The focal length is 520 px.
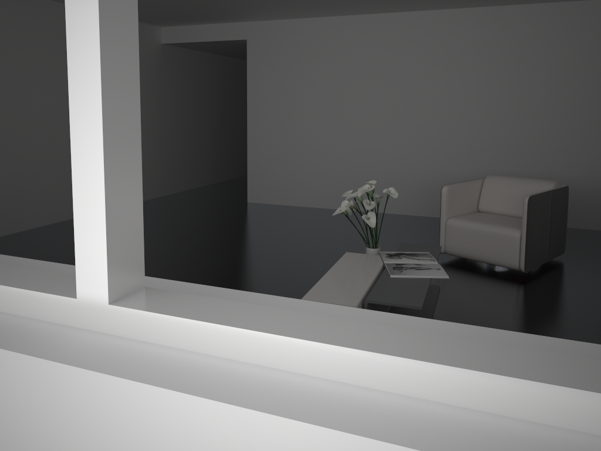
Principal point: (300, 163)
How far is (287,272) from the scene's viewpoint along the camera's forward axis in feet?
13.7

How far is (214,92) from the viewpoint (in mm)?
9034

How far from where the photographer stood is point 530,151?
5913 millimetres

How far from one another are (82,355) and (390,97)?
19.2 ft

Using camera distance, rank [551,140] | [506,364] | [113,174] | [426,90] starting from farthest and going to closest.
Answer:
1. [426,90]
2. [551,140]
3. [113,174]
4. [506,364]

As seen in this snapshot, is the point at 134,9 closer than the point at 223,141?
Yes

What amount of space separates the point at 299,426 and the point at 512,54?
5567mm

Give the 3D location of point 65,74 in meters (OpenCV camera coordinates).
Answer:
(-2.72, -1.03, 5.97)

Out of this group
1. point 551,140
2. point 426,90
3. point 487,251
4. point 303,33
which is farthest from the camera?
point 303,33

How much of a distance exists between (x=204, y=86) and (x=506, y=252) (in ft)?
19.7

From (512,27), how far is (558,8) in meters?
0.50

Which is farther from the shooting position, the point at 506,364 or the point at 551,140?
the point at 551,140

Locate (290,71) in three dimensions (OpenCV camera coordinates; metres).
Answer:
(-0.14, -1.22, 6.90)

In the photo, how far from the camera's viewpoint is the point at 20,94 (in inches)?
214

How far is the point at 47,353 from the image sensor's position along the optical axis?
93 cm

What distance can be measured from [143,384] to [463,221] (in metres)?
3.50

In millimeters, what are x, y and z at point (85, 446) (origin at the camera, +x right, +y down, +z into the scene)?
(-623, 822, 1501)

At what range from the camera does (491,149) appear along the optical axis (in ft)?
19.9

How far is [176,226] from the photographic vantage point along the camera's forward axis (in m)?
5.80

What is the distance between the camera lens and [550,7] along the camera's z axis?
570 cm

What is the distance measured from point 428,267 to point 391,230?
2435 mm

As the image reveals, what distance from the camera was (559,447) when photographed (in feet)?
2.23

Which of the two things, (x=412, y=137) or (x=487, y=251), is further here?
(x=412, y=137)
